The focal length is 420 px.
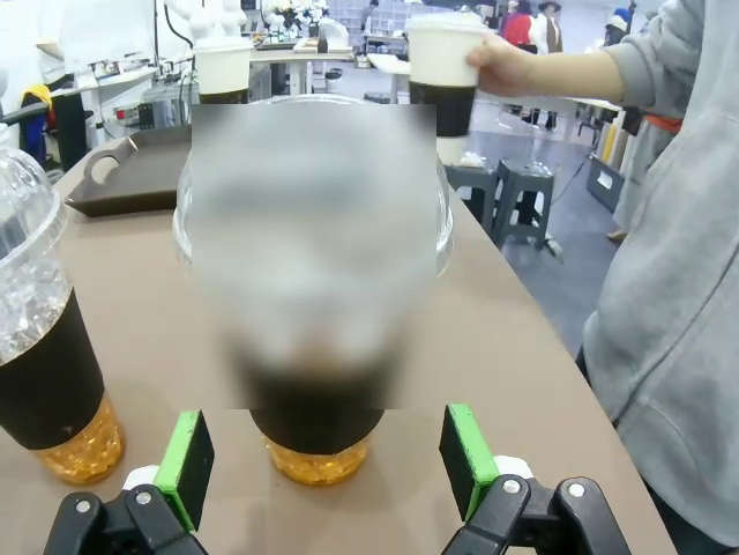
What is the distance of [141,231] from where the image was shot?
0.400 m

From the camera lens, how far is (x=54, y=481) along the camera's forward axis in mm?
176

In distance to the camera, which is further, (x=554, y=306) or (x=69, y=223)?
(x=554, y=306)

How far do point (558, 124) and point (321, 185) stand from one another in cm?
574.8

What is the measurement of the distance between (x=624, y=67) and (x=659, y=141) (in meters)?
2.303

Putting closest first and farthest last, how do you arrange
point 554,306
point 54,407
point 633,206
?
point 54,407 < point 554,306 < point 633,206

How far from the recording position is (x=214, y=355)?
0.272 meters

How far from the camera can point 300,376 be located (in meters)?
0.131

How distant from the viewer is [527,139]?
416.8 centimetres

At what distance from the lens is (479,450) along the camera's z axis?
0.334ft

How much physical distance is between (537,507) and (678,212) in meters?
0.286

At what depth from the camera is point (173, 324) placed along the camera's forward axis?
0.960 feet

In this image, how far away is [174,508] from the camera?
3.35 inches

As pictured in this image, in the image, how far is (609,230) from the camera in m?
2.503

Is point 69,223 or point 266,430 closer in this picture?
point 266,430

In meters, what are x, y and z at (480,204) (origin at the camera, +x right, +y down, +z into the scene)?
(0.589, -0.444, 2.140)

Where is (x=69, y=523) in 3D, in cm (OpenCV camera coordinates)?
(-6.4, 5.0, 6.2)

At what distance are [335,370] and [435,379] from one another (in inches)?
5.96

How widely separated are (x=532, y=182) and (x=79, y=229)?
2060mm

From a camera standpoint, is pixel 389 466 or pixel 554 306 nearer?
pixel 389 466

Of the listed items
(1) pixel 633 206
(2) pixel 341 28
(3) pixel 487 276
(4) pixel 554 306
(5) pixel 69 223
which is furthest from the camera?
(1) pixel 633 206

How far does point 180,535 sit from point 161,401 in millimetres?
195

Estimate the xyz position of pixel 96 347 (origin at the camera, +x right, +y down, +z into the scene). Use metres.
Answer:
(-0.205, 0.045, 0.265)
